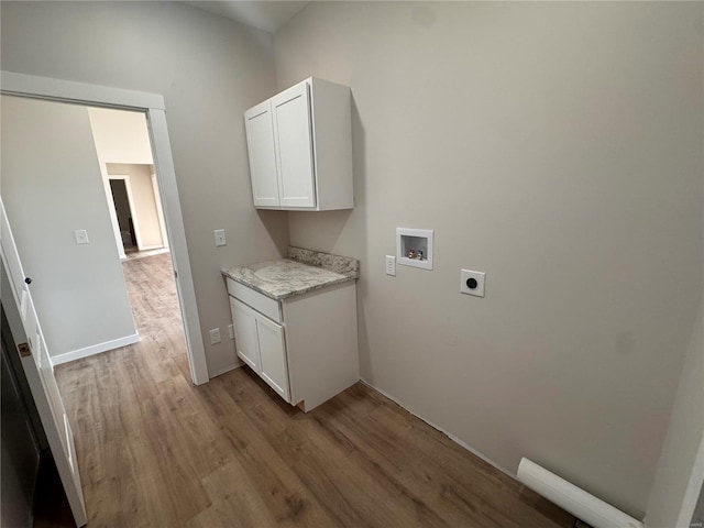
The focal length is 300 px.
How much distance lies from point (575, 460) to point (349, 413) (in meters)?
1.24

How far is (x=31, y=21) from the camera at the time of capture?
1.55m

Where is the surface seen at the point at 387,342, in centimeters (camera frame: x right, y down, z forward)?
(25, 54, 204)

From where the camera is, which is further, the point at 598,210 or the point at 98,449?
the point at 98,449

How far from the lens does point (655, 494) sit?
1069mm

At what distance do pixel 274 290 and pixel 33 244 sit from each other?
242cm

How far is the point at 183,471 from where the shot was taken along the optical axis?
163 centimetres

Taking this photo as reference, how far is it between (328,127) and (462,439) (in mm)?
2022

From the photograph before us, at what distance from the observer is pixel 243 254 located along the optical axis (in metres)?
2.50

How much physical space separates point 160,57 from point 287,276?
165cm

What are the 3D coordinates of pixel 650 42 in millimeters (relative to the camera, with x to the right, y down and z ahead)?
(925, -687, 916)

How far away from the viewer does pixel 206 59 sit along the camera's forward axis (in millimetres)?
2105

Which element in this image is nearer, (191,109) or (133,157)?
(191,109)

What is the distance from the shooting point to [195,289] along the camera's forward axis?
228 centimetres

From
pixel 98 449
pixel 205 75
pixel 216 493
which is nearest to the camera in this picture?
pixel 216 493

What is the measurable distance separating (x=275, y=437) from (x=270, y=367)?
1.41 feet

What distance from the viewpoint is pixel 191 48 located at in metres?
2.04

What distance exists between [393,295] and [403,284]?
0.41ft

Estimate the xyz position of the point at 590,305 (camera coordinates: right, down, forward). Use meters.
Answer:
(0.93, 0.16, 1.15)

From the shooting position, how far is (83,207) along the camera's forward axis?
2771 mm

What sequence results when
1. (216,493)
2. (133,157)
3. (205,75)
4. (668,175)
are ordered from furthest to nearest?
1. (133,157)
2. (205,75)
3. (216,493)
4. (668,175)

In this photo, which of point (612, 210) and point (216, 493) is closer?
point (612, 210)

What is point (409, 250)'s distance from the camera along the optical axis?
5.90ft
